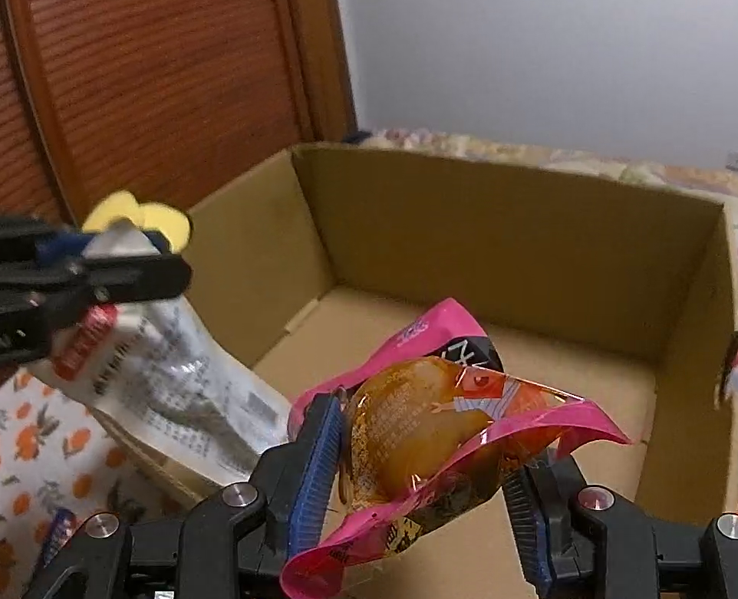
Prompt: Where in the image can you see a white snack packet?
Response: (182, 382)

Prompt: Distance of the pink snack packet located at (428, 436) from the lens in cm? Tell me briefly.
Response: The distance from the camera to the pink snack packet located at (428, 436) is 8.7 centimetres.

